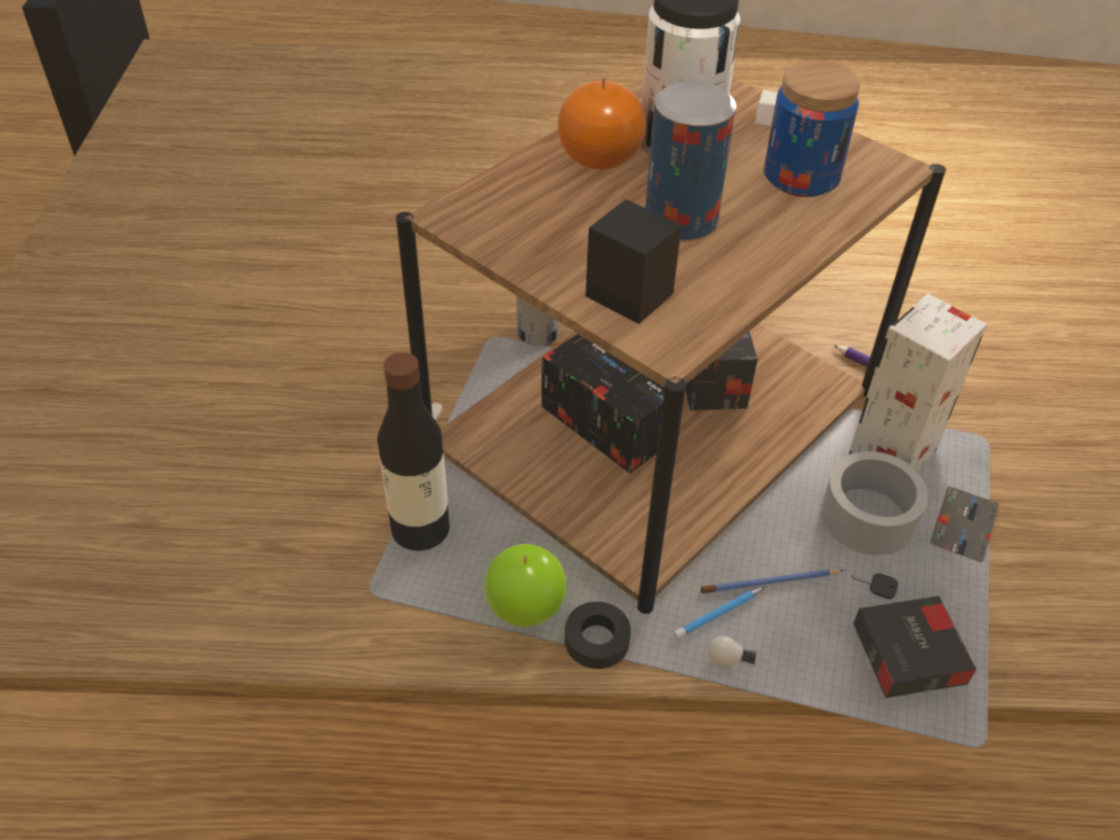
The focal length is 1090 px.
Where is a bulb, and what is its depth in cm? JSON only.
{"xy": [729, 652], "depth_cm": 99.3}
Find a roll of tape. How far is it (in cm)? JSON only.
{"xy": [592, 651], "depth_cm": 99.7}
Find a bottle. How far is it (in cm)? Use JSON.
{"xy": [412, 460], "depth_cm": 99.5}
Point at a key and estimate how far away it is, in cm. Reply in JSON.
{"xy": [880, 584], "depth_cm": 107.3}
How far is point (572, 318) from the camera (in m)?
0.88
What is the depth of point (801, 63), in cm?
96.7
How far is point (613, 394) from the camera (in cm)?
112.8
